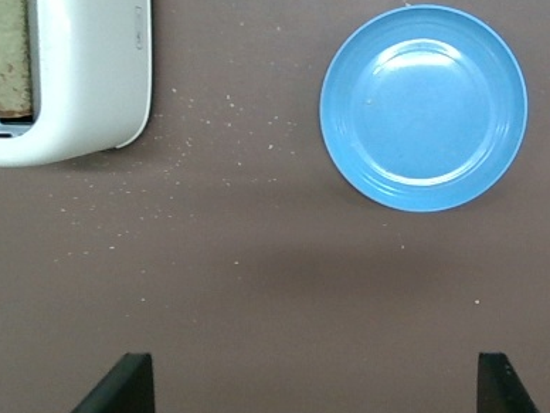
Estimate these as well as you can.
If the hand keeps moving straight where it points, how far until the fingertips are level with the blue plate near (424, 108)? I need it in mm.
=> 390
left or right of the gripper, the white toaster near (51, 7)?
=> left
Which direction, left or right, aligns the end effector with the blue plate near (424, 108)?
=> right
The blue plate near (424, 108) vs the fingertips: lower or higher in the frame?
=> higher
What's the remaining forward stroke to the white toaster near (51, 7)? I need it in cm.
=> 22.9
